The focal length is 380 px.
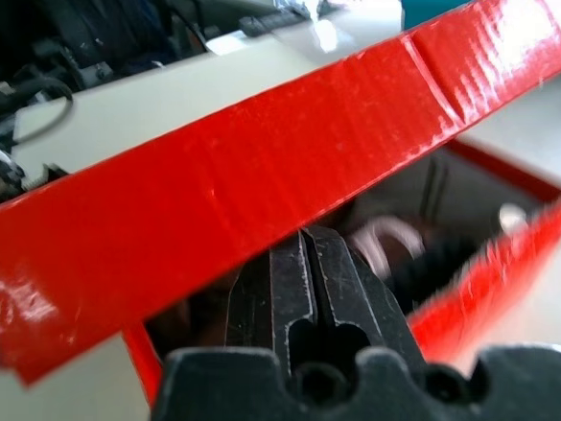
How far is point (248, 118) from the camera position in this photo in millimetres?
77

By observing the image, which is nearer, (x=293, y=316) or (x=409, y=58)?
(x=293, y=316)

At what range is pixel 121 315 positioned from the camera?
6.7 cm

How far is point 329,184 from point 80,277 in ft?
0.168

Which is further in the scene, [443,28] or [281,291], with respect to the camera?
[443,28]

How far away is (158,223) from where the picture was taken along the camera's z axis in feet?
0.226

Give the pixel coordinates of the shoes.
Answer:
[419, 253]

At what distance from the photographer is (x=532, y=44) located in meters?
0.099

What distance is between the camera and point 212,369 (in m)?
0.051

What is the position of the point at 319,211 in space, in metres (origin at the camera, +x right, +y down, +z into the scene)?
(0.008, 0.000, 0.078)

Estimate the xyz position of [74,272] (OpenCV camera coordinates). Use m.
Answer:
(-0.037, 0.011, 0.067)

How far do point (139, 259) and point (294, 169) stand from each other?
3.5 cm

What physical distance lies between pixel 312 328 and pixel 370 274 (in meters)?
0.016

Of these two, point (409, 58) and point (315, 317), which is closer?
point (315, 317)

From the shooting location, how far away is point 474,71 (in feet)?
0.305

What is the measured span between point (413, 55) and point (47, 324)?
9.7 cm

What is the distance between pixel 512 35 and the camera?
0.098 m

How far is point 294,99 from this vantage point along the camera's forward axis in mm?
81
